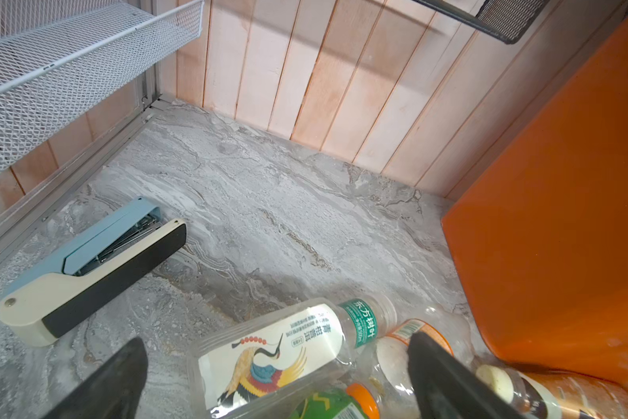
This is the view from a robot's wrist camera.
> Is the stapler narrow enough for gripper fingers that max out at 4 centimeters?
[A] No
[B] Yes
A
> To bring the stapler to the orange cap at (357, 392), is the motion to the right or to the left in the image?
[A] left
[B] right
B
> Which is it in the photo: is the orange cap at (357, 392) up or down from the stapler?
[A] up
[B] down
B
